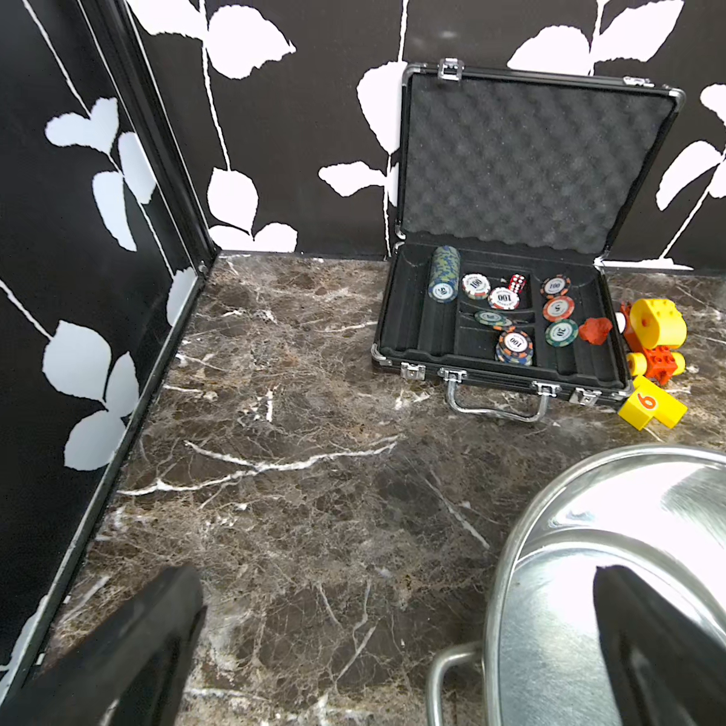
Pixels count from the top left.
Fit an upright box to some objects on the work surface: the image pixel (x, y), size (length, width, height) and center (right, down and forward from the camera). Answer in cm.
yellow number block: [648, 401], [5.9, 5.4, 3.0], [32.6, 5.0, 43.6] cm
yellow red toy train: [653, 330], [14.5, 7.3, 7.0], [33.9, 0.2, 44.7] cm

